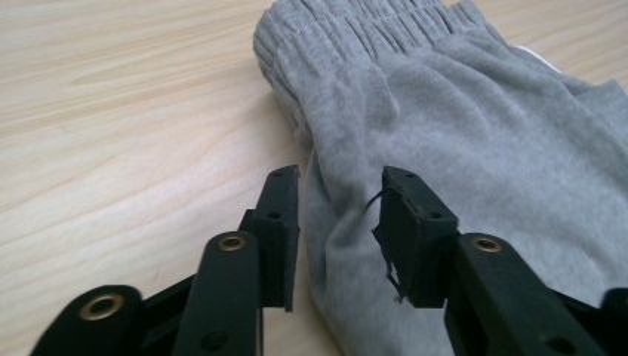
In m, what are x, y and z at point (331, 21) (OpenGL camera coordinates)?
(0.009, 0.080, -0.163)

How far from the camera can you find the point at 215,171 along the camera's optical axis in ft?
0.489

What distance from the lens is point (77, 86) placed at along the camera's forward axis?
6.22 inches

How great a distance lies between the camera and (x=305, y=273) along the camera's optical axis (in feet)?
0.388

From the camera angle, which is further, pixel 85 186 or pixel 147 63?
pixel 147 63

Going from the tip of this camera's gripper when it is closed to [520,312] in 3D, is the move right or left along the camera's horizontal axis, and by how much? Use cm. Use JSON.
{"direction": "right", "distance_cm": 2.5}

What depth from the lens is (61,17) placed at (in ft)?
0.577

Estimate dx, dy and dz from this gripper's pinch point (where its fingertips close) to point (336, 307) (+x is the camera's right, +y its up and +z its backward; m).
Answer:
(-0.003, -0.030, 0.021)

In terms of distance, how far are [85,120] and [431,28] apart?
185 millimetres

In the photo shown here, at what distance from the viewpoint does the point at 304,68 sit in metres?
0.145

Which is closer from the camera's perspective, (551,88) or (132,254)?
(132,254)

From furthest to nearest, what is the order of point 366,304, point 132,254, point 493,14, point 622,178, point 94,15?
1. point 493,14
2. point 94,15
3. point 622,178
4. point 132,254
5. point 366,304

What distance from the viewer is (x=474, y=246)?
69 mm

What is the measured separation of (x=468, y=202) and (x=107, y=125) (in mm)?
167

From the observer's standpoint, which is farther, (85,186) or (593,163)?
(593,163)

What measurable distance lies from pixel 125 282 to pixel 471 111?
172 mm

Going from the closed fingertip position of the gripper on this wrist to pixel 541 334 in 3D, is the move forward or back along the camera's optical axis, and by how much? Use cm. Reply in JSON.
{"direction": "back", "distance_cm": 6.4}

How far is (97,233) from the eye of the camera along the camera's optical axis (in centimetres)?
12.9

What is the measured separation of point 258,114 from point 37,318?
4.73 inches

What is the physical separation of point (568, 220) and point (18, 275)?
0.219 metres

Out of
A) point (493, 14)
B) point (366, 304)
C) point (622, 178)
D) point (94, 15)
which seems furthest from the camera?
point (493, 14)

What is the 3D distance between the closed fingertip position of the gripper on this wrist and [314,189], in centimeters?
1.0

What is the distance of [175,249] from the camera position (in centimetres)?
13.1

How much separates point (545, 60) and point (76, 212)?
0.292m

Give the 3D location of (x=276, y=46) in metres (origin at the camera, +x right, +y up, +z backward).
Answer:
(-0.019, 0.065, -0.158)

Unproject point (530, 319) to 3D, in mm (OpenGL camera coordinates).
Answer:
(35, -23, -52)

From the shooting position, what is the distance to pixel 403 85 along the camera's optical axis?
0.160 m
